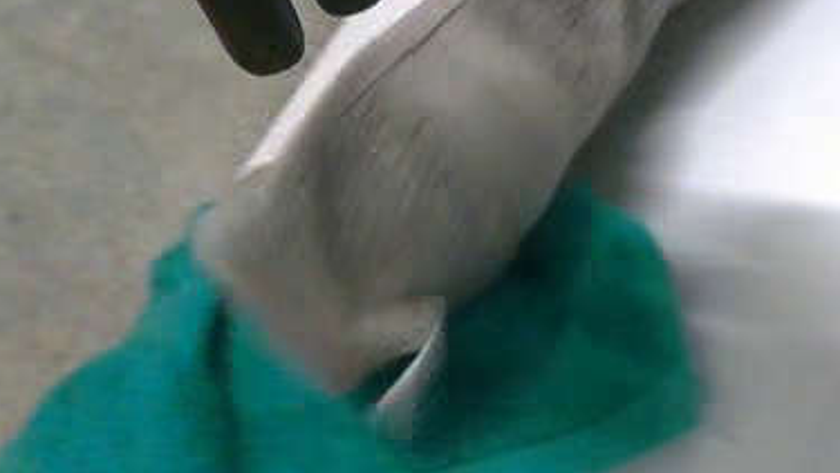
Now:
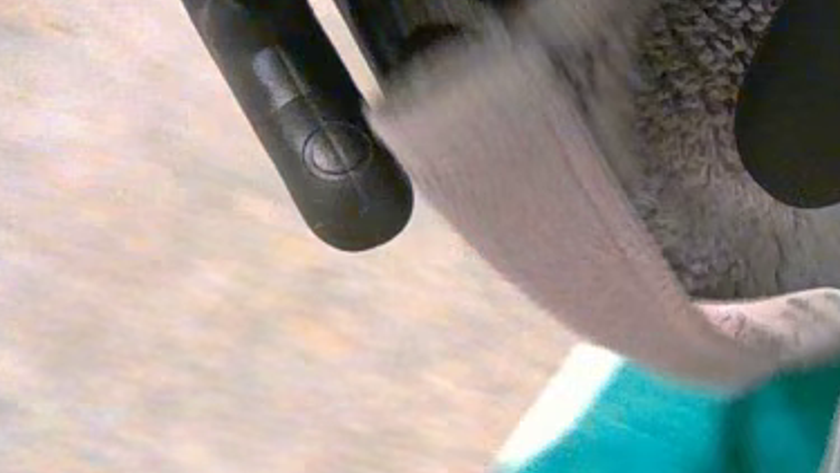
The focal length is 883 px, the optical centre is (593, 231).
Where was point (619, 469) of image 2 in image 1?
[115, 386]
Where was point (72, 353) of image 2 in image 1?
out of view
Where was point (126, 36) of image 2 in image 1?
out of view
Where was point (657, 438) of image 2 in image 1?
[149, 354]
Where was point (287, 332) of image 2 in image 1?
out of view
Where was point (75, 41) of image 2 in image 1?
out of view
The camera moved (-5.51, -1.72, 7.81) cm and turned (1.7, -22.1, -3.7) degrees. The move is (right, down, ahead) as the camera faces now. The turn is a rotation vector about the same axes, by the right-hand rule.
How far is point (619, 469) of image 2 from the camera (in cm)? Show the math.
In image 1: (115, 386)
Lens distortion: small
Corrected for the turn = (115, 386) rotated by (-1.7, 22.1, 3.7) degrees = (485, 376)
Disparity in x = 485 - 619 = -134 px
Pixels from centre = 485 - 593 = -108 px
Depth = (focal length × move right - pixels from centre × move ahead) / disparity = (883 × (-5.51) - (-108) × 7.81) / (-134) = (-4865.33 - (-843.48)) / (-134) = -4021.85 / (-134) = 30.0 cm
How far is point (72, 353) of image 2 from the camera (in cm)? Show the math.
In image 1: out of view, so can't triangulate
Depth ≈ 52.8 cm
